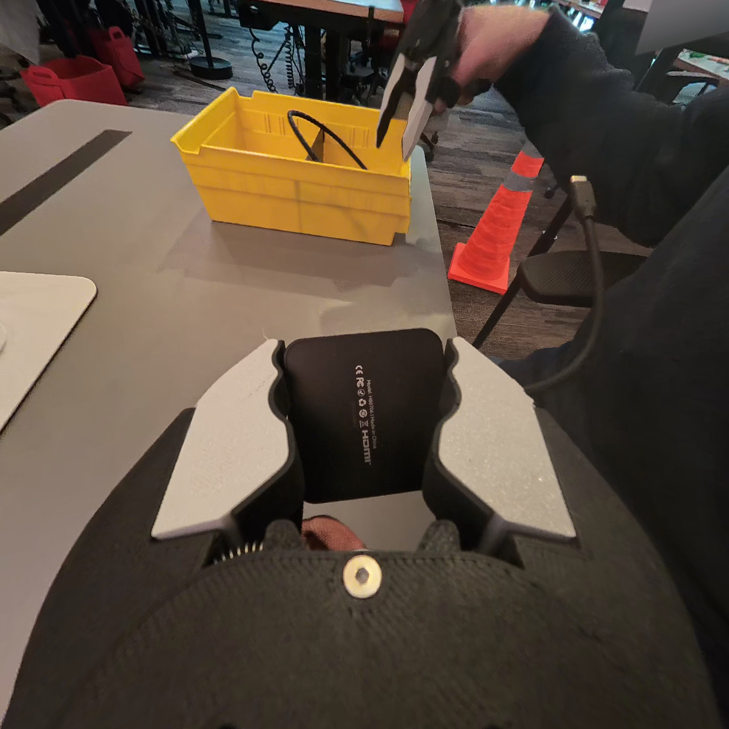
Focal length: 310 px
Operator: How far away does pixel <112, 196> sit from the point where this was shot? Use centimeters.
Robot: 45.2 cm from the camera.
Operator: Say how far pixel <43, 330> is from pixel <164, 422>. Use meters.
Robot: Around 0.172 m.
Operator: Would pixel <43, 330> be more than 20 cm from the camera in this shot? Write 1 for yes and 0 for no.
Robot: 1
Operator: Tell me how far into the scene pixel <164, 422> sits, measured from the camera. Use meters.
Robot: About 0.269 m from the camera.
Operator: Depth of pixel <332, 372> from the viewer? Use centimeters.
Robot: The depth is 11.3 cm.
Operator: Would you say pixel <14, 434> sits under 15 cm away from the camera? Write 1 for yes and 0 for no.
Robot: 0
